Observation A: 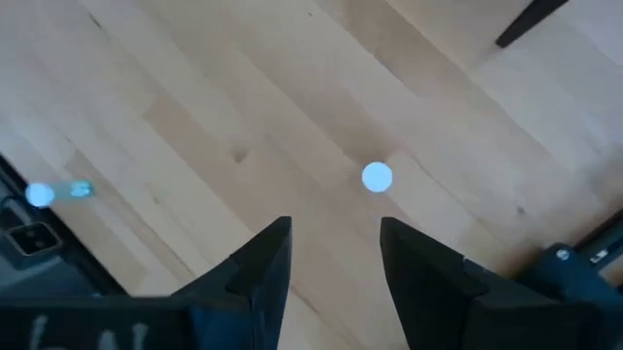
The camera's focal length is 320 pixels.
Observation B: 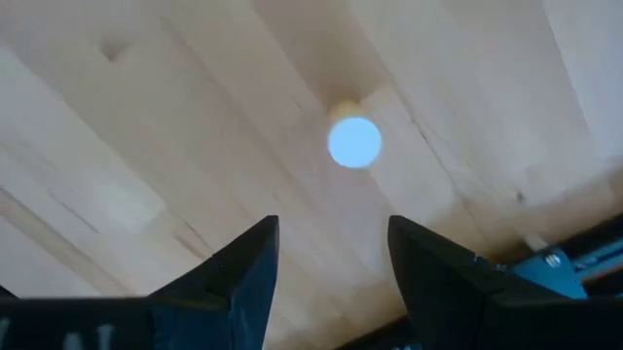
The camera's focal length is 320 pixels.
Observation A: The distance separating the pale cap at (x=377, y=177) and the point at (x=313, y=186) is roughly 9.2 centimeters.
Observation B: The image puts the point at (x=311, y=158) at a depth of 22.6 centimeters.
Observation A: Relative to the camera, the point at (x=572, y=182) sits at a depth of 30.1 centimeters.
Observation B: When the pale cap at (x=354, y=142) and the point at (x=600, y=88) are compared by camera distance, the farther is the point at (x=600, y=88).
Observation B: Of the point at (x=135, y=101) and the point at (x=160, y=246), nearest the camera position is the point at (x=135, y=101).
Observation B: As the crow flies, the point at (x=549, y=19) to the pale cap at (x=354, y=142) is 14.5 centimeters.
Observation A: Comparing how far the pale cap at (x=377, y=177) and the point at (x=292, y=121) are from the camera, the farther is the point at (x=292, y=121).
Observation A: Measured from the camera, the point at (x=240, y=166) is 36.3 centimeters away.
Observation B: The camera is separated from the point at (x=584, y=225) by 24.3 centimeters.
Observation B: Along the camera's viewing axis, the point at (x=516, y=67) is 19.7 centimeters out.
